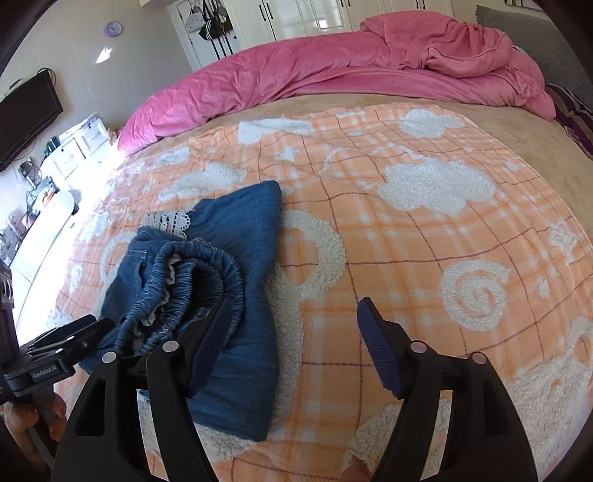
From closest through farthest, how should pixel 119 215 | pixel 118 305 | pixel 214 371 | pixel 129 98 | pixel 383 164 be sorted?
pixel 214 371
pixel 118 305
pixel 383 164
pixel 119 215
pixel 129 98

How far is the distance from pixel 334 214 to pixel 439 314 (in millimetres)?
130

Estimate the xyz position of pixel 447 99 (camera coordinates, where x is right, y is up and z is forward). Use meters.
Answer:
(0.391, 0.366, 0.391)

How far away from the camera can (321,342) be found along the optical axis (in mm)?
142

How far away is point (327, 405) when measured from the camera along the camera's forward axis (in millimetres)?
112

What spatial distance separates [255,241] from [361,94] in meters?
0.522

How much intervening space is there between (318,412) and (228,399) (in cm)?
5.5

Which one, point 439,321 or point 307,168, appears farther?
point 307,168

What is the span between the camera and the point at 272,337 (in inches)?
5.48

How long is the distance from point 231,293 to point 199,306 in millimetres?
26

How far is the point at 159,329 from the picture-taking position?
122 mm

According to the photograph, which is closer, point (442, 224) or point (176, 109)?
point (442, 224)

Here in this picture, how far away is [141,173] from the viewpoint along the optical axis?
46.8 centimetres

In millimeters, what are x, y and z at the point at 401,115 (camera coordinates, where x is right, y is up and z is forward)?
(190, 226, 324)

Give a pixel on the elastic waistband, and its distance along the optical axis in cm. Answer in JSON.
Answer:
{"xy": [193, 274], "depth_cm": 15.5}

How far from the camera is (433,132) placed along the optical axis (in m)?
0.277

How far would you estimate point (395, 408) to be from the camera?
3.88 inches

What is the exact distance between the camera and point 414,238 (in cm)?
17.6
